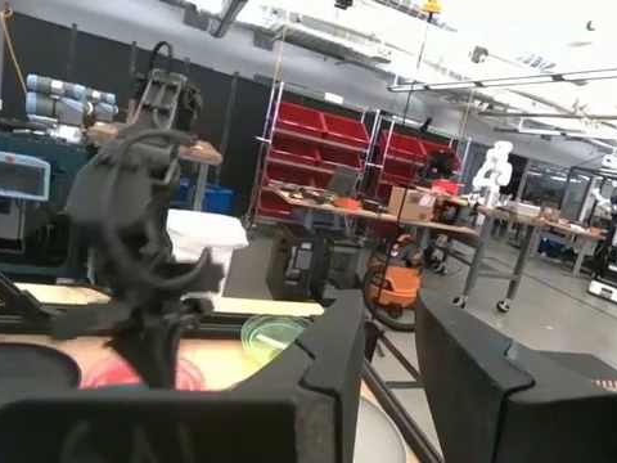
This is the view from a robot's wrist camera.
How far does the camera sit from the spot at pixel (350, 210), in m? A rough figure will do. 3.29 m
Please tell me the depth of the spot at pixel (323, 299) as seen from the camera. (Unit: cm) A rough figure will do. 310 cm
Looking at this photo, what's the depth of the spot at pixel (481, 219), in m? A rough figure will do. 3.66 m
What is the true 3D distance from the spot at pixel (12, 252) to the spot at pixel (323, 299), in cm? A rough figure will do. 198 cm
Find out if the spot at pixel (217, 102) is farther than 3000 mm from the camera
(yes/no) Yes
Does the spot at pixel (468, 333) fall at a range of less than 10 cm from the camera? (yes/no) Yes
